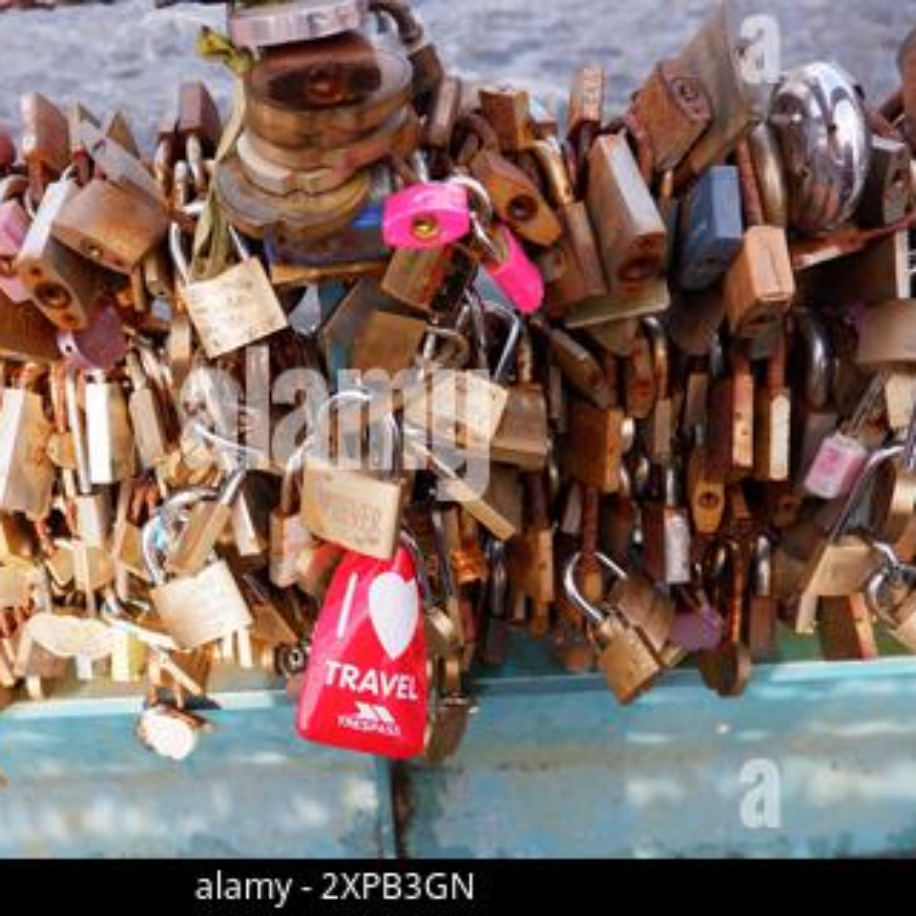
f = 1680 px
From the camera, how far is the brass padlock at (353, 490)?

702 mm

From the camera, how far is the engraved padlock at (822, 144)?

683 mm

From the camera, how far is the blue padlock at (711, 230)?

679 mm

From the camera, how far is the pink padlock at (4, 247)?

712 mm

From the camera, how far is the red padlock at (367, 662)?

716 mm

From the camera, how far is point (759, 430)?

742 mm

